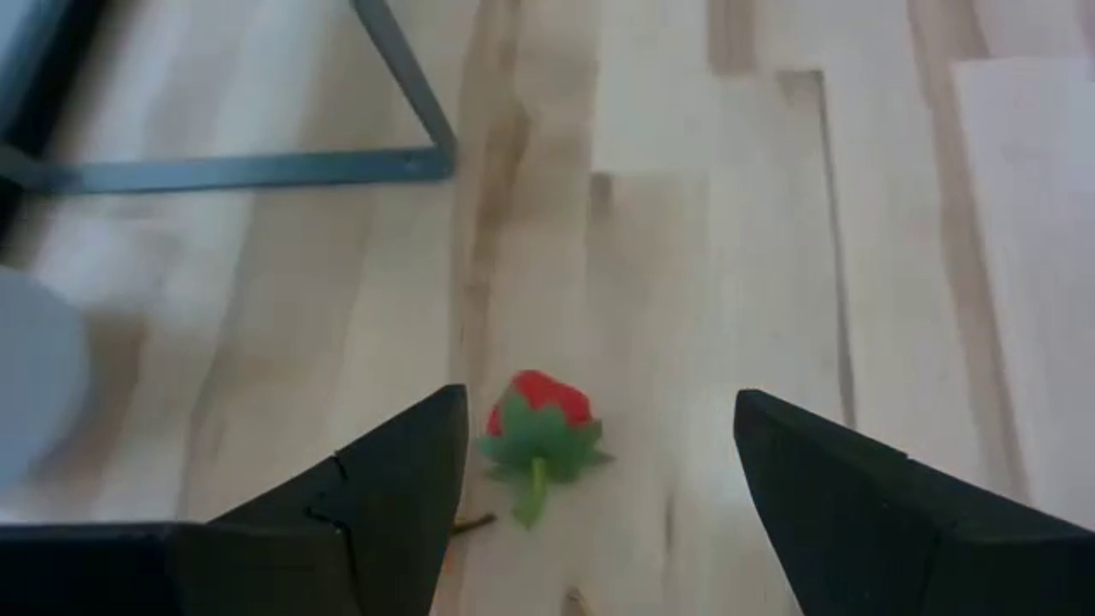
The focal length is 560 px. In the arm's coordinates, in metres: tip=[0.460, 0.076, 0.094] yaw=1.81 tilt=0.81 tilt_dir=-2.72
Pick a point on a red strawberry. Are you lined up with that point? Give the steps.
Red strawberry: pixel (544, 392)
Spot straight below the gripper: (630, 472)
Gap right in the picture ≈ -0.022 m
Gap up in the picture ≈ 0.019 m
Picture right, in the arm's axes = (cos(yaw), sin(yaw)) = (cos(1.81), sin(1.81)) = (-0.237, 0.972)
Picture up, in the arm's axes = (-sin(yaw), cos(yaw)) = (-0.972, -0.237)
Move = gap right × picture right + gap up × picture up = -0.022 × (-0.237, 0.972) + 0.019 × (-0.972, -0.237) = (-0.013, -0.026) m
Goal = tip + move = (0.460, 0.076) + (-0.013, -0.026) = (0.447, 0.050) m
Distance to move = √((-0.013)² + (-0.026)²) = 0.029 m
Lined up (within 0.02 m)? 0.029 ≥ 0.02, so no
